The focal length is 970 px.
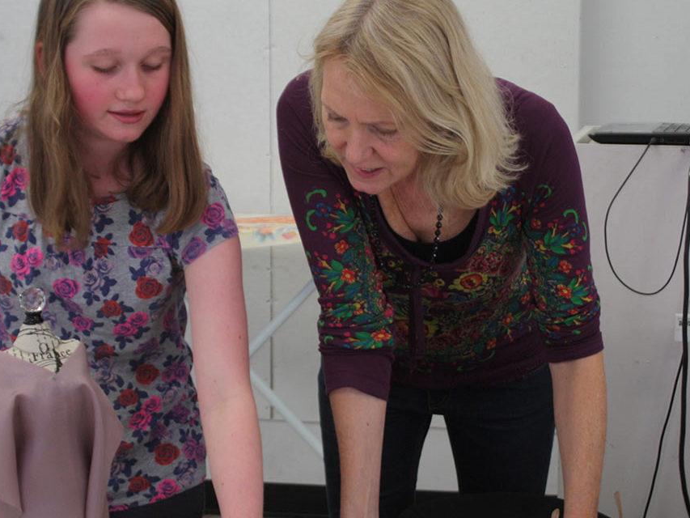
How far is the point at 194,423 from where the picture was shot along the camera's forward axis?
1158mm

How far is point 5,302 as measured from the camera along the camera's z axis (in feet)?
3.44

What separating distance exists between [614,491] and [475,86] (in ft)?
3.03

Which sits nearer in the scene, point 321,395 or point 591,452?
point 591,452

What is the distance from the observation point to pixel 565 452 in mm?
1174

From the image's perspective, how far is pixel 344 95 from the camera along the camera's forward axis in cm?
101

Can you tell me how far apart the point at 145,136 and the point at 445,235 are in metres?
0.38

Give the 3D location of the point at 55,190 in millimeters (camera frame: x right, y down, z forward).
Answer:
(-306, -72, 1028)

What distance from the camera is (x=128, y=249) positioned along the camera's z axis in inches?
41.9

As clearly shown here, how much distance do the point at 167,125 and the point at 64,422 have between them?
413 millimetres

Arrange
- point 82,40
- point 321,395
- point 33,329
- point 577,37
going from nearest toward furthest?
point 33,329
point 82,40
point 321,395
point 577,37

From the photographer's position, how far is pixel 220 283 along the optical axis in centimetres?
105

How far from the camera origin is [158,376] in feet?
3.65

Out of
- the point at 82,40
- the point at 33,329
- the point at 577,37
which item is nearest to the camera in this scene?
the point at 33,329

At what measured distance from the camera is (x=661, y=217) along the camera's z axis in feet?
5.19

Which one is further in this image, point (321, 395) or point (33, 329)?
point (321, 395)

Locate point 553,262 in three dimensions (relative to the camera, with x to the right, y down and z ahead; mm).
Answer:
(245, 4, 1147)

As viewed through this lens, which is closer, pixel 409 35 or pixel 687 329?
pixel 409 35

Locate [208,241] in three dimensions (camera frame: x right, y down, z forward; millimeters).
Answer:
(-148, -19, 1052)

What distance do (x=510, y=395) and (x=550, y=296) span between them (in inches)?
9.2

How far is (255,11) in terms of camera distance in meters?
2.64

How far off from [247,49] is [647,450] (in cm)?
156

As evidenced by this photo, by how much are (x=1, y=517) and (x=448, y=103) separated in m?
0.59
